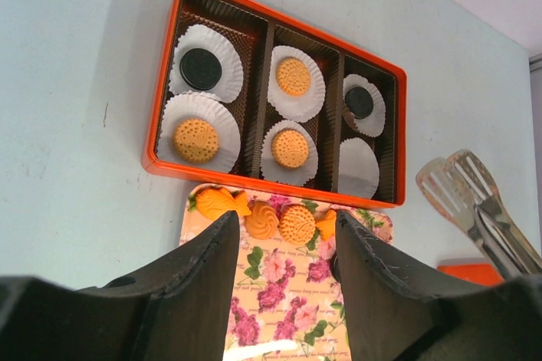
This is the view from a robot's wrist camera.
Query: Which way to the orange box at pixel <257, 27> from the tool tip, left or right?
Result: left
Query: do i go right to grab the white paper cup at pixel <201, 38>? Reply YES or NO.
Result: NO
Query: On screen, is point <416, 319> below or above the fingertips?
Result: below
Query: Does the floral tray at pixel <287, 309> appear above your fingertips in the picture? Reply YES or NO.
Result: NO
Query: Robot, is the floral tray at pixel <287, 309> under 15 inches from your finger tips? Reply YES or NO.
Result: YES
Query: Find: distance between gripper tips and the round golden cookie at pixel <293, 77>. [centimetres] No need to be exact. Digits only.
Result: 31
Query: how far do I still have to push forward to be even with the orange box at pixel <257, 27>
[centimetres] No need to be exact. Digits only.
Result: 30
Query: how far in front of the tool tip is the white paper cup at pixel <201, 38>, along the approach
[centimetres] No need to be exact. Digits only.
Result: 28
